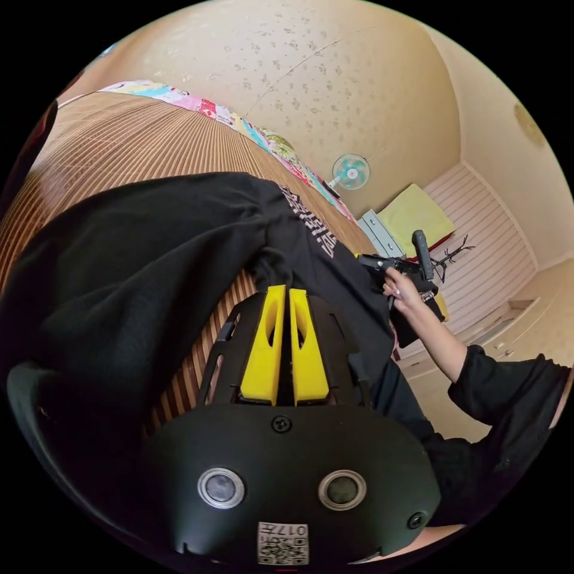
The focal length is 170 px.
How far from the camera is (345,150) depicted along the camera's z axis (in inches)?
59.22

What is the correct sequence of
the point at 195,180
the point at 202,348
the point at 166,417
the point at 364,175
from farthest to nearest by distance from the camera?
the point at 364,175
the point at 195,180
the point at 202,348
the point at 166,417

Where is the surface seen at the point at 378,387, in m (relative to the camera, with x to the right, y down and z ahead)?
(0.296, 0.316, 0.474)

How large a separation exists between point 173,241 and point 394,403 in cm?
66.7

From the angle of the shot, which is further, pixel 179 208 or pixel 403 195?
pixel 403 195

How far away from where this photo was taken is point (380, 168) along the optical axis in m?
1.815

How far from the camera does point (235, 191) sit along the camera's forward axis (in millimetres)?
233

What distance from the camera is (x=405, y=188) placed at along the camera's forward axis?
2215mm

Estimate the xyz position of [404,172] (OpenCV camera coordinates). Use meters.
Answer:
(1.817, -1.935, 1.899)

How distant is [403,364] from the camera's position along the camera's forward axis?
7.628 ft

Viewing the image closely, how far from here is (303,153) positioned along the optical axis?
1.473 meters

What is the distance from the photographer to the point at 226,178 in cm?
23.7

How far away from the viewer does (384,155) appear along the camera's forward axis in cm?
161.3

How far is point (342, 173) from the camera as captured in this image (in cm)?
155.8

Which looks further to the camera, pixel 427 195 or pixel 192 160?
pixel 427 195

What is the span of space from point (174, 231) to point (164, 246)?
24 millimetres

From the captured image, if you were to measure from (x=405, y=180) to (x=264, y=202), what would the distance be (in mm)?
3171

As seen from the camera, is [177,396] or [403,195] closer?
[177,396]

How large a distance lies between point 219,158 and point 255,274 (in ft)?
1.105

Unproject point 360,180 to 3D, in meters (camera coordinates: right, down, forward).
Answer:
(0.780, -1.274, 1.548)

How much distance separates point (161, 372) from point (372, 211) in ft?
10.584

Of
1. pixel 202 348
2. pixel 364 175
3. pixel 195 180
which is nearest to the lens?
pixel 202 348

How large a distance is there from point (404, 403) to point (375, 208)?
3105mm
